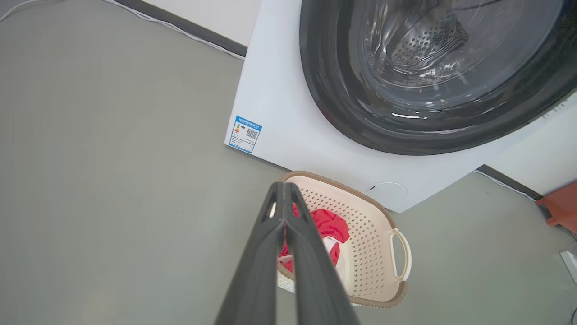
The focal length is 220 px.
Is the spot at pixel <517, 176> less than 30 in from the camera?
Nope.
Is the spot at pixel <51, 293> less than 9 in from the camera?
Nope.
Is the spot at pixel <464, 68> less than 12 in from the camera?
Nope.
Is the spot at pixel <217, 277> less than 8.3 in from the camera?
Nope.
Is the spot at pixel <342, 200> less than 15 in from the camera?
Nope.
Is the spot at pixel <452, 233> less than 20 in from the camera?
Nope.
